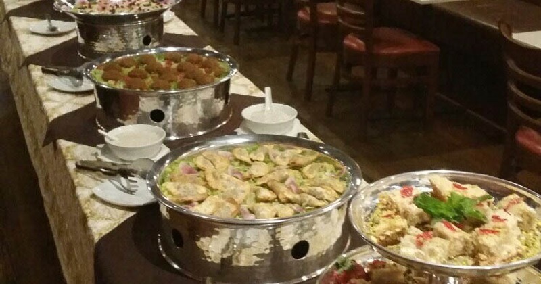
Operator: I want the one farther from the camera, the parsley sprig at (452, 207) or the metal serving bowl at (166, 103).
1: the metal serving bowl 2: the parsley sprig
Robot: 1
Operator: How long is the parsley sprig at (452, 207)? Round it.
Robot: 0.1 m.
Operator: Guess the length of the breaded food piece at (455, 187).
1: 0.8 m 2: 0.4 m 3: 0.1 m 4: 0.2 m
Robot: 3
